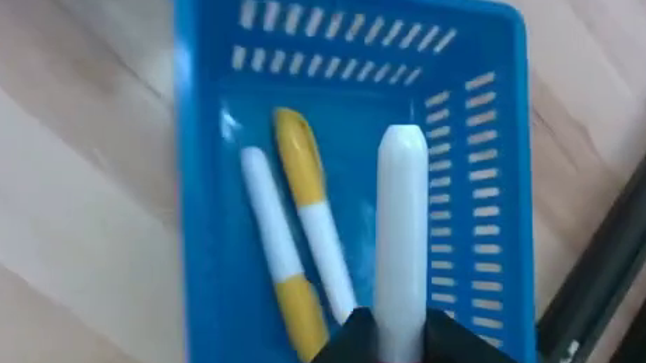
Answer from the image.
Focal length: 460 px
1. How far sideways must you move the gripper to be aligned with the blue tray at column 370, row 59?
Approximately 0.005m to the left.
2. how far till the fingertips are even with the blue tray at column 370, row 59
0.092m ahead.
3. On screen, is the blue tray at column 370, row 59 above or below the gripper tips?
The blue tray at column 370, row 59 appears above the gripper tips in the photo.
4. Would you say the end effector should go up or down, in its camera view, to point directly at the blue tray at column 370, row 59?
Go up.
